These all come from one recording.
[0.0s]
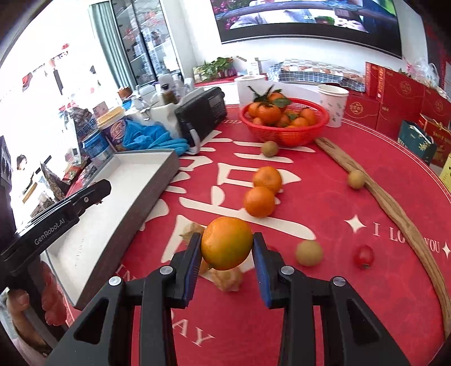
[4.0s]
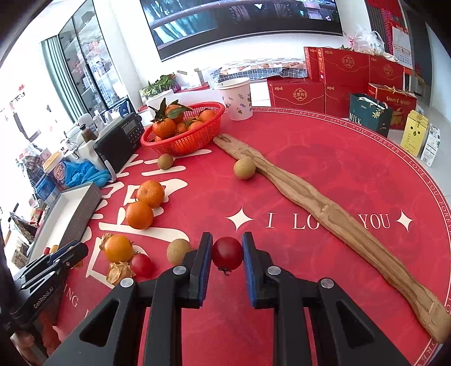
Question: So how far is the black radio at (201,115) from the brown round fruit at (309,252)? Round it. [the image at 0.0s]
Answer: The distance is about 13 inches.

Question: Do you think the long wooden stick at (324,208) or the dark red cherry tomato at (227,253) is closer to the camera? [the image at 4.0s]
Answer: It looks like the dark red cherry tomato is nearer.

